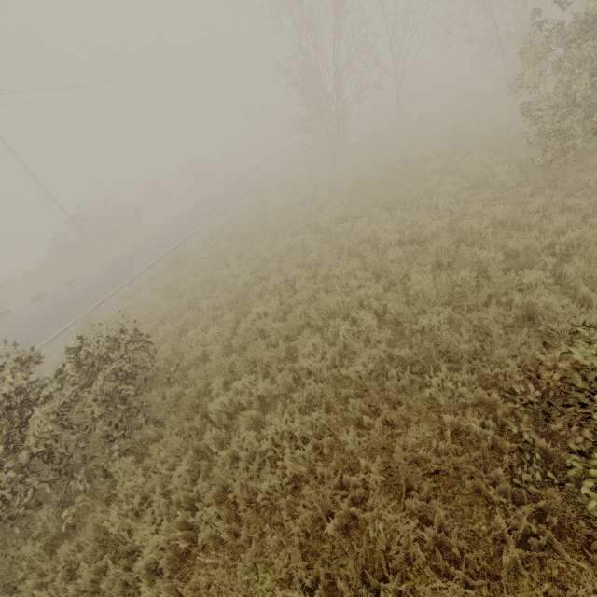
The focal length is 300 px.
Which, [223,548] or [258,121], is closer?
[223,548]

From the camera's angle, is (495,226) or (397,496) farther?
(495,226)

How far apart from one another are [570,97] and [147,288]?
15.5m

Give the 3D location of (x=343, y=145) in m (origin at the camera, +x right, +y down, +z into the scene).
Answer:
(2.94, -9.91, 19.39)

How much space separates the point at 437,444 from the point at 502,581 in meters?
1.54

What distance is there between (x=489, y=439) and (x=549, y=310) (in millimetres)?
2633

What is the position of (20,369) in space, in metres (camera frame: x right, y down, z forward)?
(-5.18, 1.33, 5.57)

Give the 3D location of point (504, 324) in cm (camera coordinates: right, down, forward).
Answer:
(346, 43, 503)

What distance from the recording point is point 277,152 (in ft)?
102

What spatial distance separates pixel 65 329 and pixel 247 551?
44.1 feet

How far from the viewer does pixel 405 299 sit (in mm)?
6531

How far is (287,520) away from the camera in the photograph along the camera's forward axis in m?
4.22

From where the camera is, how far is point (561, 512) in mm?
3266

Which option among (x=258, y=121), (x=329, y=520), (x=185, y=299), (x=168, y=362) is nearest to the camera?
(x=329, y=520)

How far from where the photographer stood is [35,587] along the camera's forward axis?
462 cm

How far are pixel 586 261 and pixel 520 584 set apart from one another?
16.3 feet

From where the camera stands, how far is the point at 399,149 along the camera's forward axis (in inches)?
608

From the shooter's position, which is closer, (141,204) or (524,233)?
(524,233)

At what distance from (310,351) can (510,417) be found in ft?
12.5

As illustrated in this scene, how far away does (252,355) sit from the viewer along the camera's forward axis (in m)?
7.04

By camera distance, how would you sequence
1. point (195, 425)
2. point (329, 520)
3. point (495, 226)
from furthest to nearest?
1. point (495, 226)
2. point (195, 425)
3. point (329, 520)

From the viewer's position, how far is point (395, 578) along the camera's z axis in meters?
3.17
